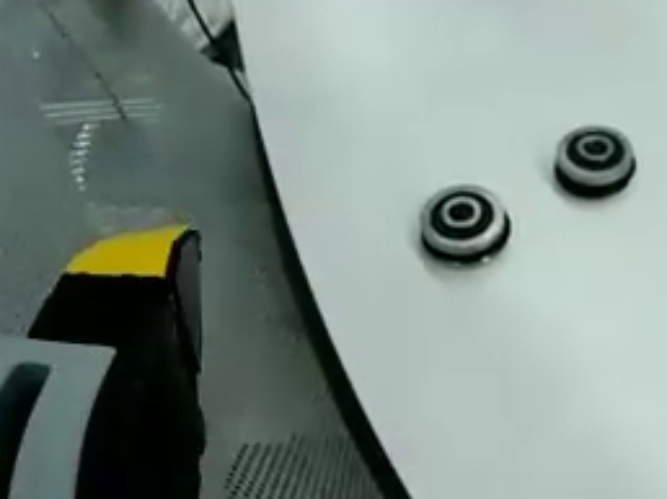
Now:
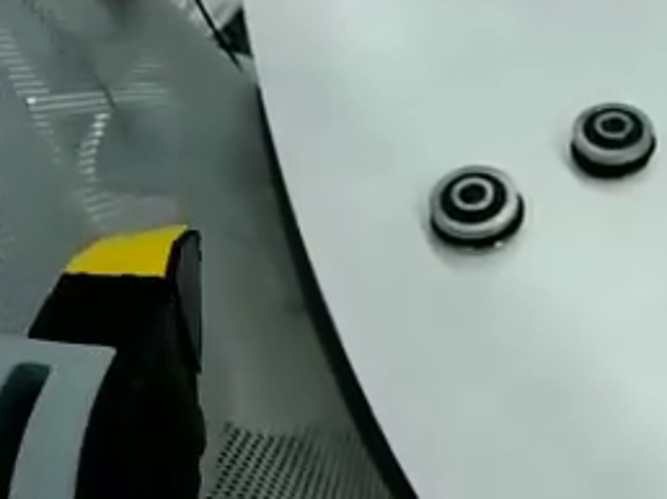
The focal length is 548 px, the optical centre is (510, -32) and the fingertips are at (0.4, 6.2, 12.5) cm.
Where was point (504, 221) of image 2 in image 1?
[491, 238]
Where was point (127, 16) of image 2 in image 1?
[123, 27]
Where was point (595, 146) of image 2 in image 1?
[578, 167]
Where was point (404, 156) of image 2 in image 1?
[394, 172]
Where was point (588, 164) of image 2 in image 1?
[571, 184]
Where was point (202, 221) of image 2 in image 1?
[201, 228]
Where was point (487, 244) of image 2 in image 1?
[474, 259]
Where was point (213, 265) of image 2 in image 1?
[211, 276]
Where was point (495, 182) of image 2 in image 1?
[482, 200]
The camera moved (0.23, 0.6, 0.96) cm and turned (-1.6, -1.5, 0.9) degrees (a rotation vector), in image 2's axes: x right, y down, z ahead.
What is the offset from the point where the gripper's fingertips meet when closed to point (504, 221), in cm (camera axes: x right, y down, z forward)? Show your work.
Match in image 1: (491, 238)
Lens distortion: too large to triangulate
Depth by eye ≈ 22.3 cm
Right of the camera ≈ -0.2 cm
Down from the camera ≈ 11.2 cm
Offset = (right, down, depth) - fingertips = (-0.2, 11.2, 22.3) - (0.4, 6.2, 12.5) = (-0.6, 5.0, 9.8) cm
Would closing now pinch that exact spot? no
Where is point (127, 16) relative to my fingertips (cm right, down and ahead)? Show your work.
Match in image 1: (123, 27)
Lens distortion: too large to triangulate
Depth by eye ≈ 25.3 cm
Right of the camera ≈ -21.5 cm
Down from the camera ≈ 2.7 cm
Offset = (right, down, depth) - fingertips = (-21.5, 2.7, 25.3) - (0.4, 6.2, 12.5) = (-21.9, -3.5, 12.8) cm
Would closing now pinch that exact spot? no
